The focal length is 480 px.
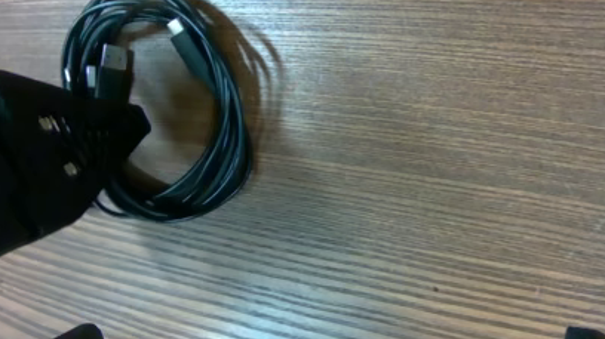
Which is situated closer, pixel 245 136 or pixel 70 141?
pixel 70 141

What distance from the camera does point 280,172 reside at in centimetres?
26.0

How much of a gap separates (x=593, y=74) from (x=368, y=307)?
0.152 m

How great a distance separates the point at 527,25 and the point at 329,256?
0.479 feet

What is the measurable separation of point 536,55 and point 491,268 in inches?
3.87

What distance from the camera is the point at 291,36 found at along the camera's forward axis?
9.78 inches

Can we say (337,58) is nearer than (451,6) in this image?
No

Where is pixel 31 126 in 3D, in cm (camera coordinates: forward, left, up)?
(20.2, 10.9, 1.7)

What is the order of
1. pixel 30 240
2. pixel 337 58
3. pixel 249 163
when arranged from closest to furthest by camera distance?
pixel 30 240
pixel 337 58
pixel 249 163

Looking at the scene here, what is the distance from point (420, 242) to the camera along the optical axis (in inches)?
9.12

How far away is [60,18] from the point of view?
316 millimetres

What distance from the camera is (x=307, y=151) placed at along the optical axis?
252mm

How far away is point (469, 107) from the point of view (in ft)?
0.703

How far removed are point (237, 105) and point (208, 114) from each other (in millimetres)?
31

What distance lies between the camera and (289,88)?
0.252 metres

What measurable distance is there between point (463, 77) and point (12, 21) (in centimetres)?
29.6

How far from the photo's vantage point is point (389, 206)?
23.6 cm

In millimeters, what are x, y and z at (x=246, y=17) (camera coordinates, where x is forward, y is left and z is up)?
(258, 29, 81)

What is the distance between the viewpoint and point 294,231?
261 millimetres

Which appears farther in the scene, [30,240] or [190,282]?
[190,282]

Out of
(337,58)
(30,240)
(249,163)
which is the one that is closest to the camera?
(30,240)

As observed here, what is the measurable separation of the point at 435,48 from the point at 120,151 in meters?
0.161

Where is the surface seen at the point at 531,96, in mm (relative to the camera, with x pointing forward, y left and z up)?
(202, -100, 32)
